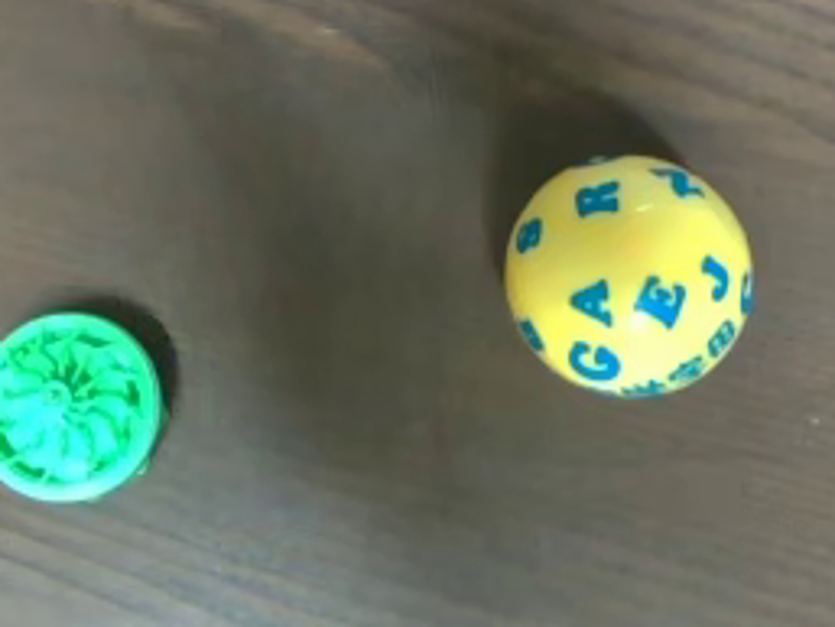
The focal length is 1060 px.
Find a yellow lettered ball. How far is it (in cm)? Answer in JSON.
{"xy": [625, 248], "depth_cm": 26.2}
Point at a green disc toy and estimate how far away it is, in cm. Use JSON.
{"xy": [69, 404], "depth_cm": 28.9}
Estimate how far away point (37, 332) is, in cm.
29.4
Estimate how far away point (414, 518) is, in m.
0.306
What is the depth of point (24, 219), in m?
0.327
